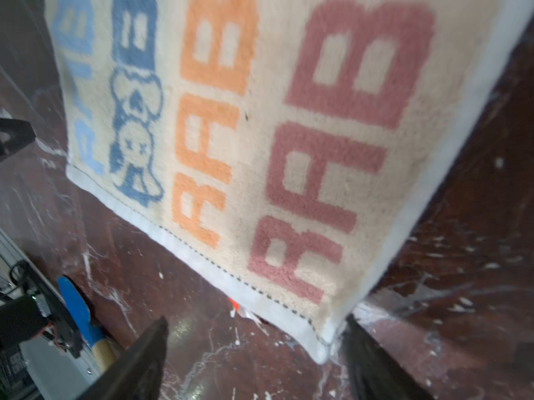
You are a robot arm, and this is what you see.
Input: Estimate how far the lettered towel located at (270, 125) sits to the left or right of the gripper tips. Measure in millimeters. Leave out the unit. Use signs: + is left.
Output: -10
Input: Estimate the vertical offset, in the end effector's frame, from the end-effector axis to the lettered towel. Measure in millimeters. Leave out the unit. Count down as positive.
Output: -70
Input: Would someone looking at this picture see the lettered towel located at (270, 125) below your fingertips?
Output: no
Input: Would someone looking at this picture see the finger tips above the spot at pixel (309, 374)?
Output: yes
